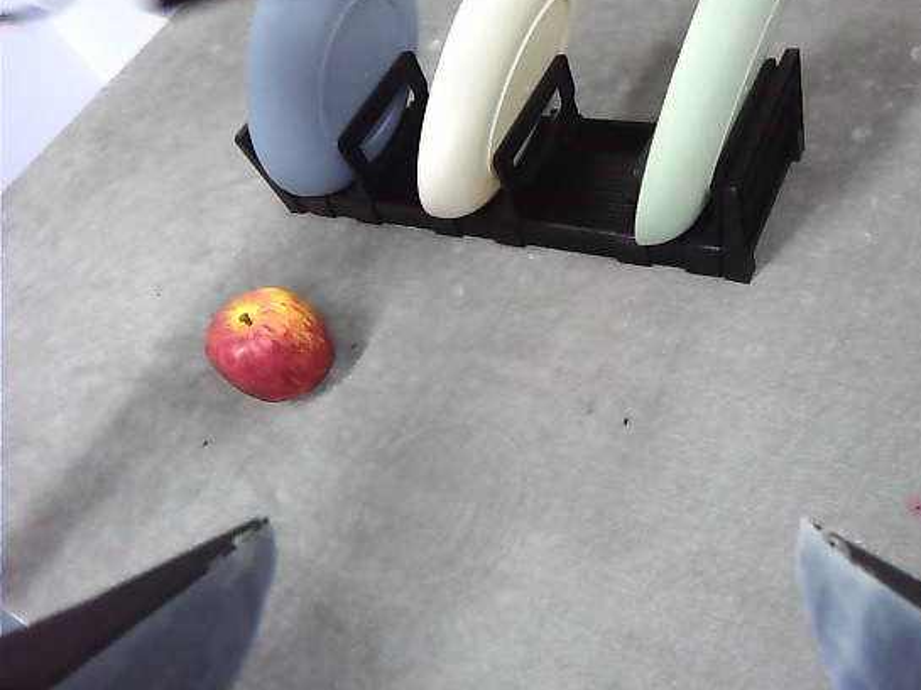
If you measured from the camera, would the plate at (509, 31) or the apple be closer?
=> plate
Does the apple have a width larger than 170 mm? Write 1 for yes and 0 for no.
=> 0
